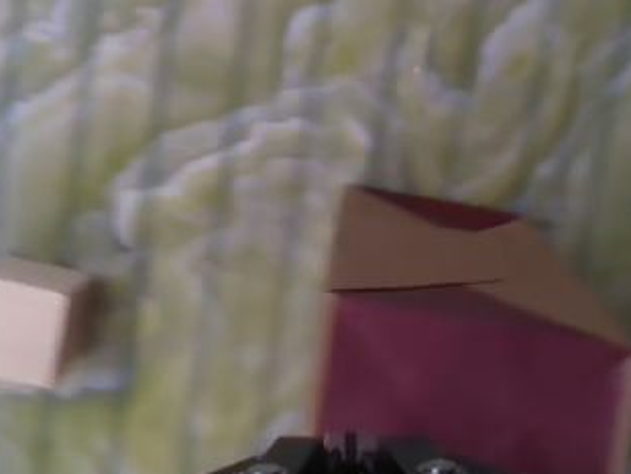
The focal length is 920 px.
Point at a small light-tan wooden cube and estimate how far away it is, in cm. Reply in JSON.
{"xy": [27, 298], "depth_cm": 45.8}
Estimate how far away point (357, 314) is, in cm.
28.2
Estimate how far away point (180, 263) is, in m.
0.505
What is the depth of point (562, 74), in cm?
49.2
